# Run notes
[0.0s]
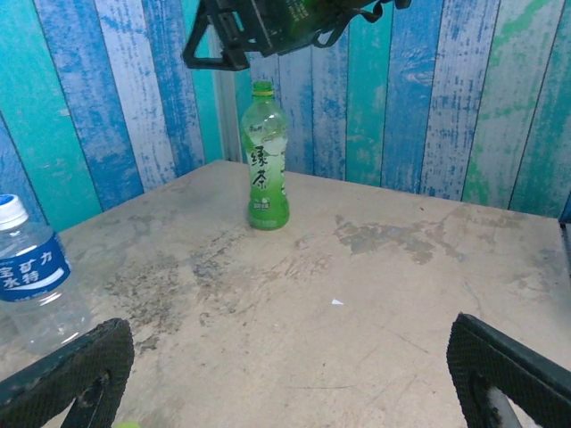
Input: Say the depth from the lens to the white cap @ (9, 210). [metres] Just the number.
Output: 0.295
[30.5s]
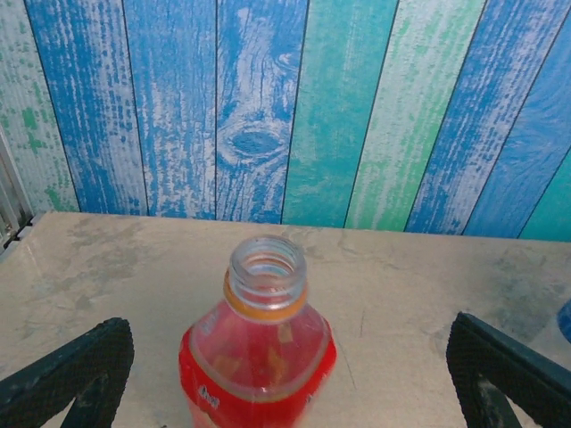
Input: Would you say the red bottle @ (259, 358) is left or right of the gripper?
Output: left
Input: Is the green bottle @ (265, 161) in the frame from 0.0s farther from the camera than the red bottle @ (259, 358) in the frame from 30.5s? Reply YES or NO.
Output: YES.
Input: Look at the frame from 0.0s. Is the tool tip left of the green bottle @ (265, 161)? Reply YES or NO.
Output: NO.
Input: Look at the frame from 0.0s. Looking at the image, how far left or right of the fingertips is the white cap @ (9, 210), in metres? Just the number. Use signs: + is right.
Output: -0.239
